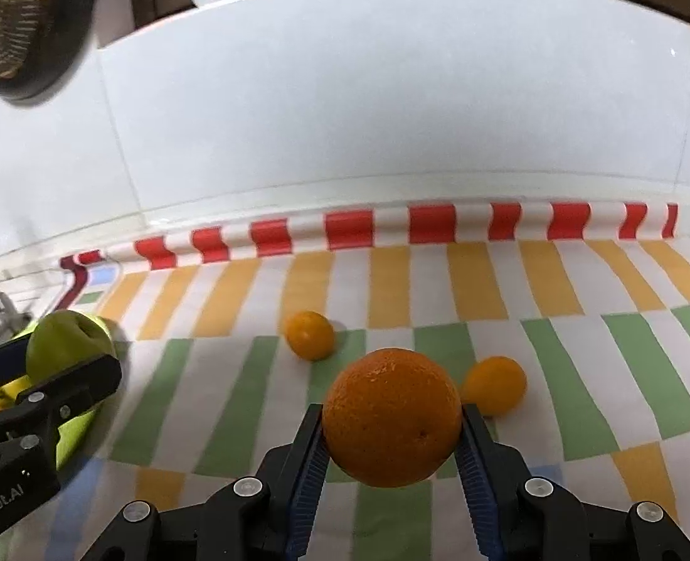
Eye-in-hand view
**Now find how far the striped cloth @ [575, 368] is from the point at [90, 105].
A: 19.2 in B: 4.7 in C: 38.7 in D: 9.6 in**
A: 19.2 in

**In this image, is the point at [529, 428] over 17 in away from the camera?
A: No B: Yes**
A: No

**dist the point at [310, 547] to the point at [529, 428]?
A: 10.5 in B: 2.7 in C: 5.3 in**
C: 5.3 in

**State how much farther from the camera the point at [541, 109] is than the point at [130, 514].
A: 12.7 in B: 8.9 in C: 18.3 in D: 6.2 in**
B: 8.9 in

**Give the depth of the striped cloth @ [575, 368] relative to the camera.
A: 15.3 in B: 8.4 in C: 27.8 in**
B: 8.4 in

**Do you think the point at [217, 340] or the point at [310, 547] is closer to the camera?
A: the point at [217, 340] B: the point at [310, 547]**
B: the point at [310, 547]

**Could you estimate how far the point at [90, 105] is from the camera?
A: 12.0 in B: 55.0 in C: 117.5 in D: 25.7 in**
A: 12.0 in

